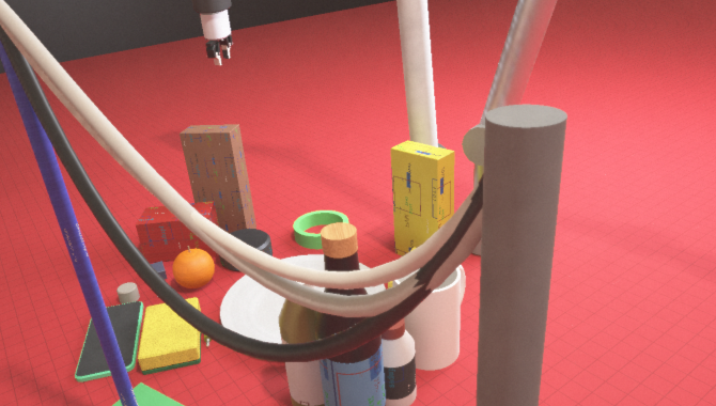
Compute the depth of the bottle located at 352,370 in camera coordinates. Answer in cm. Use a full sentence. The camera's distance to the bottle located at 352,370 comes out to 48.0 centimeters.
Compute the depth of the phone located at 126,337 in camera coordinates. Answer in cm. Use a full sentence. The camera's distance to the phone located at 126,337 comes out to 69.7 centimeters.
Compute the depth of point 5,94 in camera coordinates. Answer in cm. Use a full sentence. The camera's distance to point 5,94 comes out to 223.8 centimeters.
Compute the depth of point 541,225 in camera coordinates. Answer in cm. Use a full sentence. The camera's distance to point 541,225 comes out to 21.9 centimeters.
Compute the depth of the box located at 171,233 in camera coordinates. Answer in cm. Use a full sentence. The camera's distance to the box located at 171,233 comes out to 86.0 centimeters.
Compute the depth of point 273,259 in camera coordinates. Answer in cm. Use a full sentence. The camera's distance to point 273,259 comes out to 32.7 centimeters.
